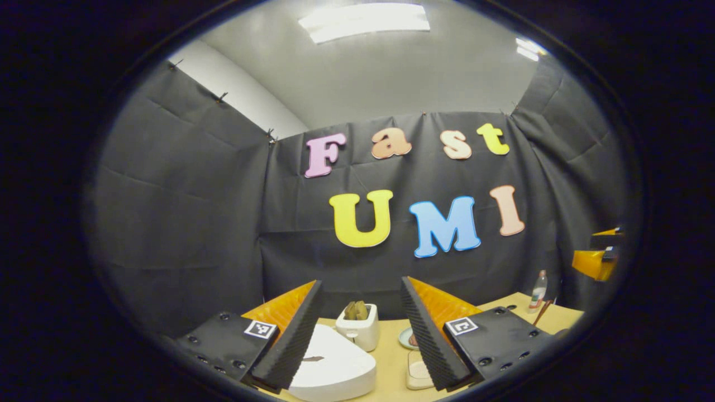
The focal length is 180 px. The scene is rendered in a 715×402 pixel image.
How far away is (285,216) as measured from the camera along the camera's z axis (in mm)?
1083

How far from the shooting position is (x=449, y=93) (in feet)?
6.378

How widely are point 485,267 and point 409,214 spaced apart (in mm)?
512

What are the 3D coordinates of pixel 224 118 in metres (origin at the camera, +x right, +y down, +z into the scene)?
(-0.927, -0.672, 0.842)

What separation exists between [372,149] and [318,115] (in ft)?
7.534

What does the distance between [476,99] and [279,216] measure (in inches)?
125.97

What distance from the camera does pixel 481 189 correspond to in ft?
2.525

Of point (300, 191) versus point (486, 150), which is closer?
point (486, 150)

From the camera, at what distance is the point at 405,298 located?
122mm

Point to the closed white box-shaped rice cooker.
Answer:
(334, 365)

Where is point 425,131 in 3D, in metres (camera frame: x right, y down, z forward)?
(0.442, -0.528, 1.014)

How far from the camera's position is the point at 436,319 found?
76mm

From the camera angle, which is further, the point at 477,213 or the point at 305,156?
the point at 305,156

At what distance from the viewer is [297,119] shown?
277.9 centimetres

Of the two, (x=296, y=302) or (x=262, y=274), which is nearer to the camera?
(x=296, y=302)

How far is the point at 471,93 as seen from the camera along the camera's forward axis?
1795 mm

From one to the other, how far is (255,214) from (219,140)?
2.084 feet

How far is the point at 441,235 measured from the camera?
2.621 feet
